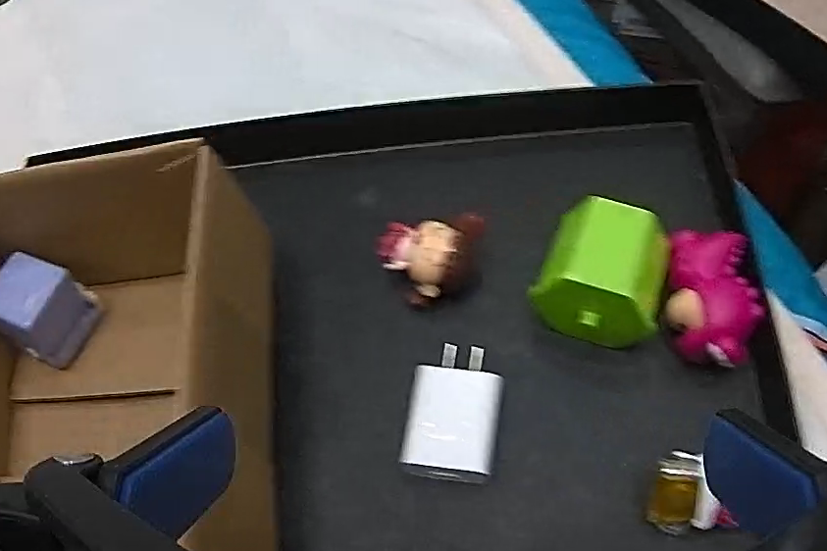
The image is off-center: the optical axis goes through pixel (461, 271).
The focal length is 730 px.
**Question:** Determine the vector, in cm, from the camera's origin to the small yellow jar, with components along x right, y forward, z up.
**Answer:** (8.6, 28.5, -10.5)

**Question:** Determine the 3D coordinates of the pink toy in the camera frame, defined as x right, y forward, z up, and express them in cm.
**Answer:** (11.2, 31.9, -2.8)

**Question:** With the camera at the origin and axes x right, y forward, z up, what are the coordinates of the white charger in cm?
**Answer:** (-0.8, 31.1, -7.9)

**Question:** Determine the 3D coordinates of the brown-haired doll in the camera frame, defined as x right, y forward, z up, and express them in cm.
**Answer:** (-1.7, 34.4, -0.8)

